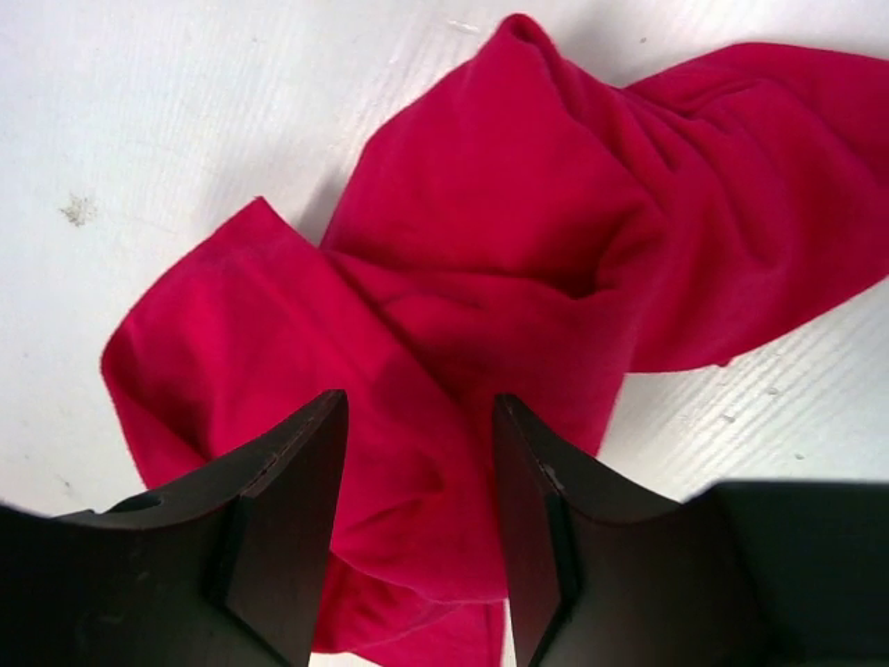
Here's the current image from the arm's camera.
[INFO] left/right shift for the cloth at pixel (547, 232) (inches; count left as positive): -1.4
